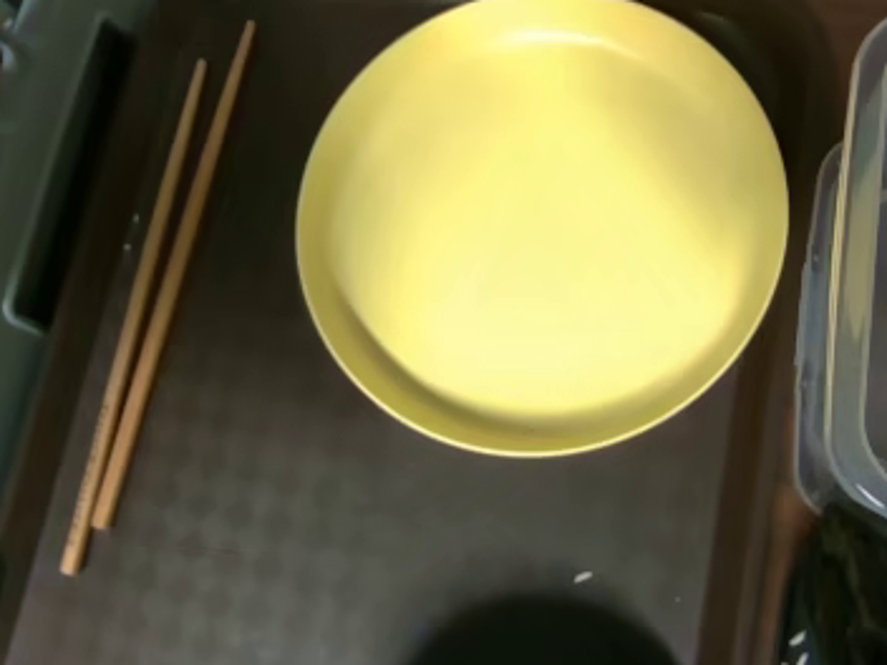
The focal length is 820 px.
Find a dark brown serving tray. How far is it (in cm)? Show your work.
Location: (318, 535)
Endpoints: (56, 337), (789, 362)
Apparent span = √((789 − 56)² + (362 − 337)²) = 733 px
Actual span ≈ 30.7 cm
Distance = focal length × actual span ÷ apparent span = 820 × 30.7 ÷ 733 = 34.3 cm
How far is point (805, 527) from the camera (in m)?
0.27
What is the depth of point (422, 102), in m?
0.35
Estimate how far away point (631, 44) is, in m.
0.33
